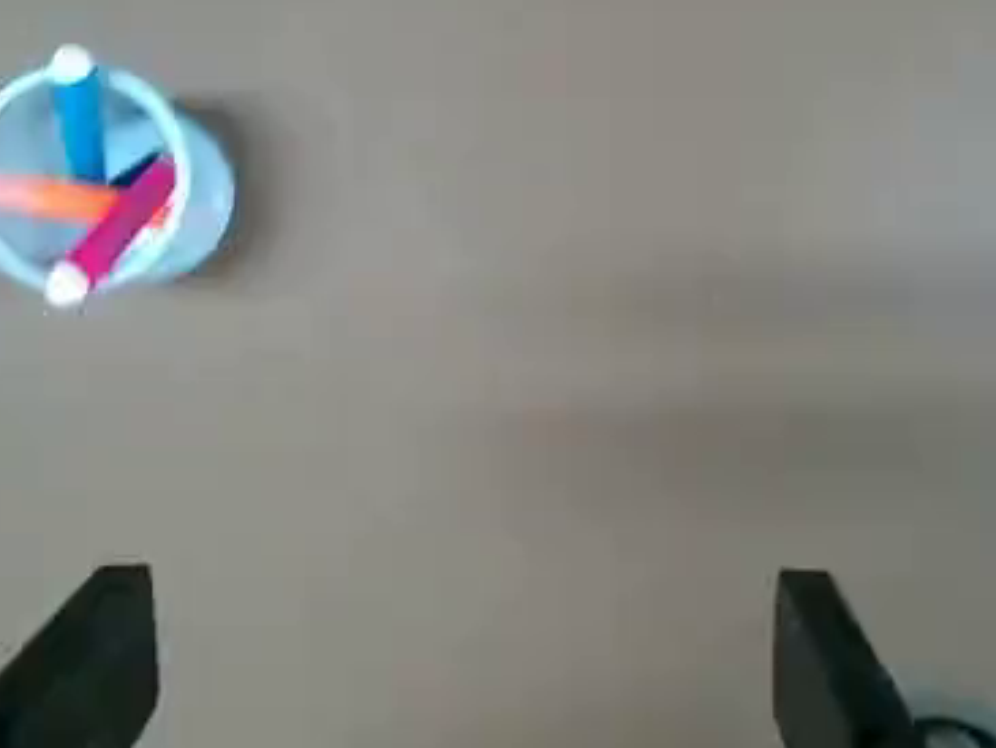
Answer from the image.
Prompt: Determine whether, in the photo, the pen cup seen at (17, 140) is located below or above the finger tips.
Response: Above.

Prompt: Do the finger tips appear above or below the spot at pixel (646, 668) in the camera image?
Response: Above.

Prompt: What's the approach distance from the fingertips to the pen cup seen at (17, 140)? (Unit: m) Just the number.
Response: 0.286

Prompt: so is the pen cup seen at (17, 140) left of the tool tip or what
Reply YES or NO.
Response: YES.

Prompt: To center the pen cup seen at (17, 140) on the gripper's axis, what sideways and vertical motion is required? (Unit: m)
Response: left: 0.208; up: 0.057

